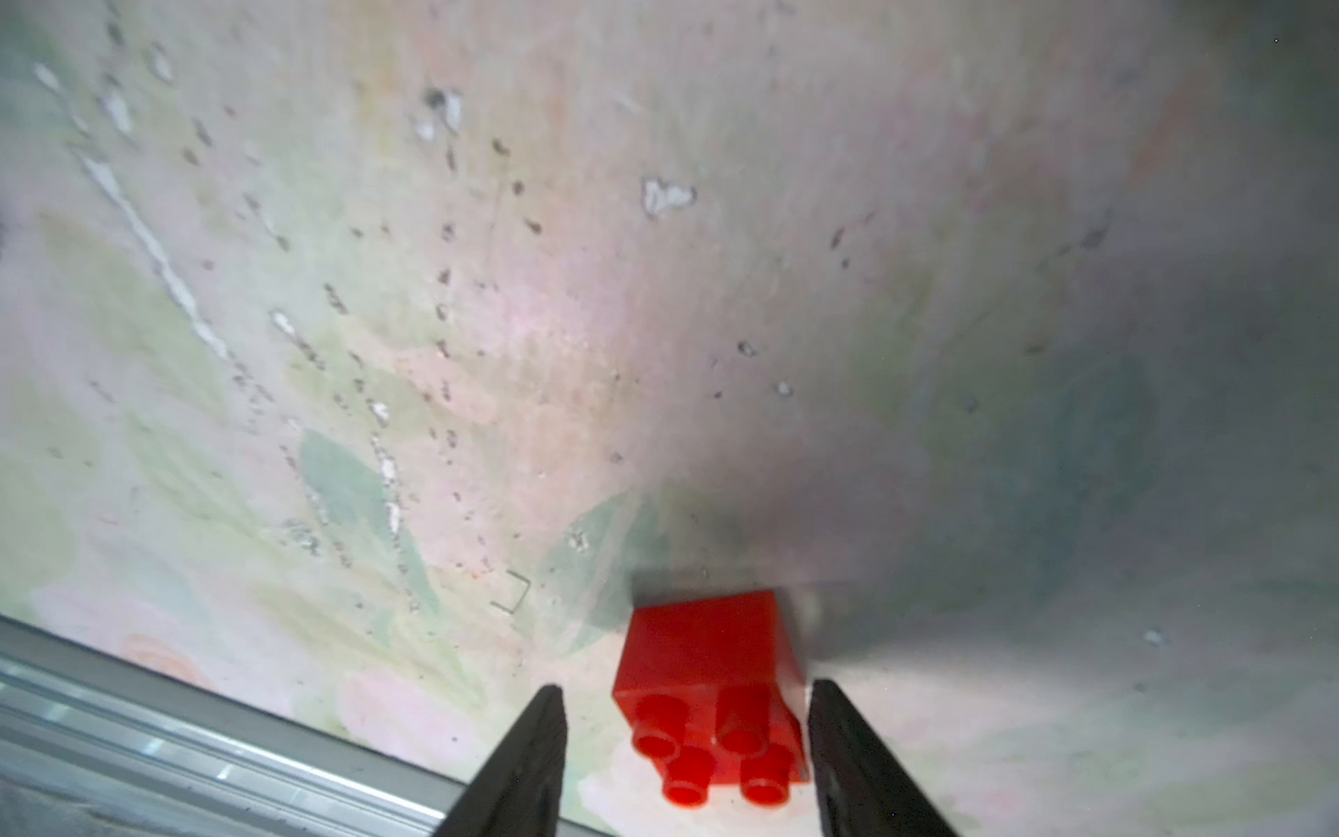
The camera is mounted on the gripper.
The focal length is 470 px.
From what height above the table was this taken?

approximately 0.069 m

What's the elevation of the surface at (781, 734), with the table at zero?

approximately 0.018 m

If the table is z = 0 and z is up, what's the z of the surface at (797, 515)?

approximately 0.000 m

